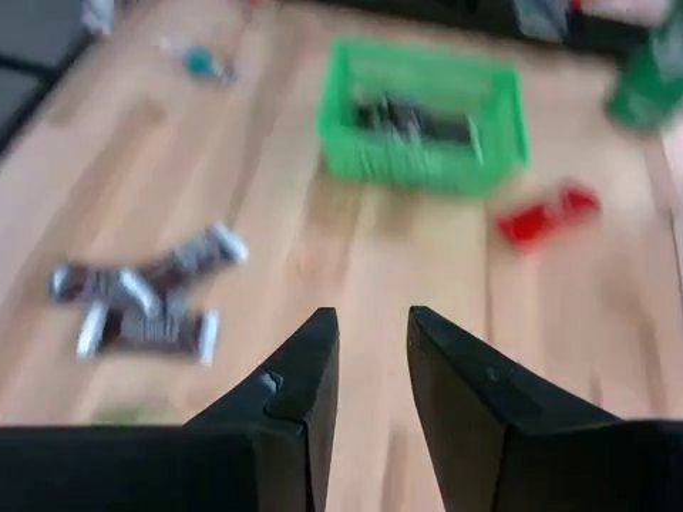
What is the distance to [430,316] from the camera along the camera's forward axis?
0.325 feet

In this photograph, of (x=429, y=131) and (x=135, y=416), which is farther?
(x=429, y=131)

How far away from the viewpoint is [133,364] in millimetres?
276

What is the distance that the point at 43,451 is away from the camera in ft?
0.109

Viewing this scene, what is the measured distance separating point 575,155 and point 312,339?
1.304 feet

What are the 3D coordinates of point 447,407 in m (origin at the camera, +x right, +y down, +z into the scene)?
(0.018, 0.026, 0.081)

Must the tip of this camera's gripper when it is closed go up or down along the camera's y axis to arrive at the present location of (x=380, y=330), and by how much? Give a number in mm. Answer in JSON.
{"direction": "down", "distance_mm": 31}

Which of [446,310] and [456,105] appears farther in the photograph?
[456,105]

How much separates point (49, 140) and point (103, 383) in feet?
0.688

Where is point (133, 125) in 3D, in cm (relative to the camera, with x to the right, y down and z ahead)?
(-17.1, -10.7, 37.6)

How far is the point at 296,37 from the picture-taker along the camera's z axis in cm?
45.9

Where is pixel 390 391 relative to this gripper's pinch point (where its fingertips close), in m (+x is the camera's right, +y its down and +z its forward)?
(0.020, 0.065, 0.174)

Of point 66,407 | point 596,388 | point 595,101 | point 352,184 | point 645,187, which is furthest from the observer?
point 595,101

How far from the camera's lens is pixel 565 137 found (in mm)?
417

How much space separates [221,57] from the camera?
432 mm

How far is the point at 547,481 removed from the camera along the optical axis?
0.172ft

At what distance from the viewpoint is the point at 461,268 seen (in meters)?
0.335

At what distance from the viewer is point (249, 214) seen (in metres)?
0.342

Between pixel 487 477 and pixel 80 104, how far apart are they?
1.399 ft

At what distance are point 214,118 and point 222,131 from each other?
0.017m

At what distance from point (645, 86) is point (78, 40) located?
50.8 cm

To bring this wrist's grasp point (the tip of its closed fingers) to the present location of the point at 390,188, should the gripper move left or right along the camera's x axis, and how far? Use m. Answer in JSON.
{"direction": "right", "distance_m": 0.029}

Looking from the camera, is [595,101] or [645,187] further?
[595,101]

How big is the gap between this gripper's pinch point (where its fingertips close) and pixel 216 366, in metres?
0.198

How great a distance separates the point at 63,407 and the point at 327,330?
0.241m

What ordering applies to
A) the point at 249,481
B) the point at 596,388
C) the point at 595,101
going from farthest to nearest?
the point at 595,101
the point at 596,388
the point at 249,481

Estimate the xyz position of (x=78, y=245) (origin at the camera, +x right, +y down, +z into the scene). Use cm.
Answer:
(-18.0, -0.7, 31.4)
